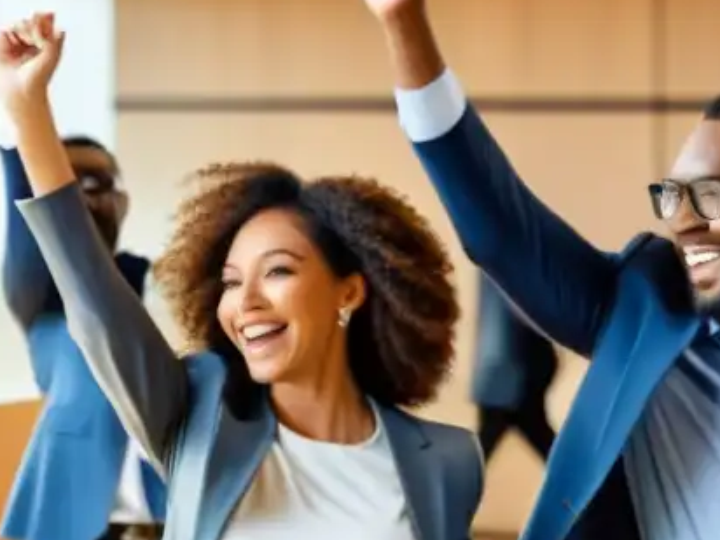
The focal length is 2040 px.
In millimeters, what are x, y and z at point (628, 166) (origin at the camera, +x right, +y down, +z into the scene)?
(1417, -547, 10747)

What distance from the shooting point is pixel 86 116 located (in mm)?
11333

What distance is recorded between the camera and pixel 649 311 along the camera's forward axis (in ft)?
8.38

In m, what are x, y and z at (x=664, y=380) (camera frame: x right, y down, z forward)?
(0.38, 0.14, 2.54)

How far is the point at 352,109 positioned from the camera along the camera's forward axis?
11.0 meters

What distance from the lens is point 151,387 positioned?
8.64ft

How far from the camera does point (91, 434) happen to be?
12.5ft

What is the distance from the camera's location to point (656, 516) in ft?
8.33

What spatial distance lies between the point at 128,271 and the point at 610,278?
1.63 metres

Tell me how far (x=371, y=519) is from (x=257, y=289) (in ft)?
1.14

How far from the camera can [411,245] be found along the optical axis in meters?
2.86

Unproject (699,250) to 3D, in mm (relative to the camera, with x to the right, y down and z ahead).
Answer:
(425, -25, 2530)

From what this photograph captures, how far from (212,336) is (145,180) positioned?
27.2 feet

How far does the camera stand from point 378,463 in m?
2.67

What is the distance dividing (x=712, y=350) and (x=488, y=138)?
1.28ft

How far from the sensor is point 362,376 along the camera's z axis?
9.37 feet
